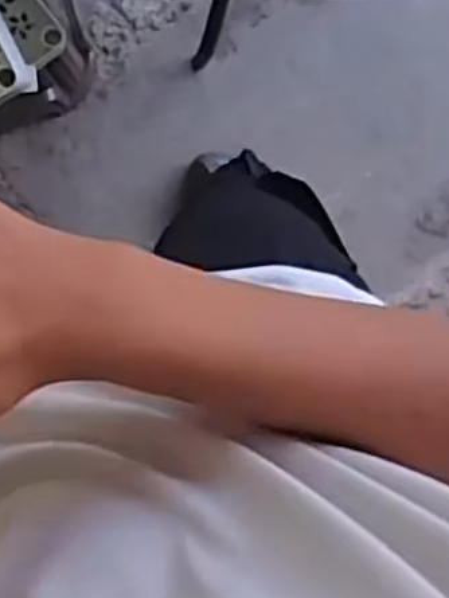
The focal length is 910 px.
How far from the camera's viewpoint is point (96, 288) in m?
0.330

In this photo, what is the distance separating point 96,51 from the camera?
57.96 inches

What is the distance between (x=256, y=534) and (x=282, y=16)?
4.346 feet

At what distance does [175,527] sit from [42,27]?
0.715m

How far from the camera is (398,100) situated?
155.5 cm

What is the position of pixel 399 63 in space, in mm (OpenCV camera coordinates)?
(292, -396, 1540)

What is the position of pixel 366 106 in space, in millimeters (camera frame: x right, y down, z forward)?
(239, -329, 1560)

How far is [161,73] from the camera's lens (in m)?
1.511

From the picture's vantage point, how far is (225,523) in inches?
13.14

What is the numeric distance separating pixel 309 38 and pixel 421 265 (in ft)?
1.413

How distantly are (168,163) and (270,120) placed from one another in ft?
0.628

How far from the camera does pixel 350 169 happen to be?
158.9 cm

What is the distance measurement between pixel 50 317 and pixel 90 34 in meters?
1.249

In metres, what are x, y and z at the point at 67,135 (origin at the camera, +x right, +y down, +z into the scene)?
(-0.260, -0.273, 1.476)

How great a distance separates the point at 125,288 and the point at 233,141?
125.5 centimetres

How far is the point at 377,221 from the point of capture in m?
1.602

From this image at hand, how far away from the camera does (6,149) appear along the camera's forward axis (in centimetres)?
149.0

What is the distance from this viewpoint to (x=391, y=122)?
156.4 cm
